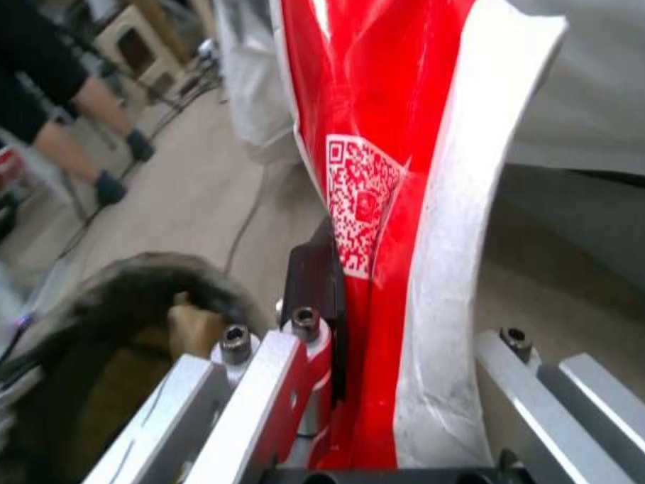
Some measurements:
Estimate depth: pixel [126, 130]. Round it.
Approximately 1.9 m

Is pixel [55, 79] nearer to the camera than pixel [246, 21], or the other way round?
Pixel [246, 21]

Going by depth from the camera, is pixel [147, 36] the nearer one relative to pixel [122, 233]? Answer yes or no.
No

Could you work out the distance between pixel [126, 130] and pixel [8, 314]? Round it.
Approximately 0.8 m

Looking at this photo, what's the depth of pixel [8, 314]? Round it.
Approximately 1.5 m

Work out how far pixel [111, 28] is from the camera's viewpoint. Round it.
Approximately 2.2 m

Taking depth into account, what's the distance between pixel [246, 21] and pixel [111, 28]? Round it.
Approximately 2.0 m

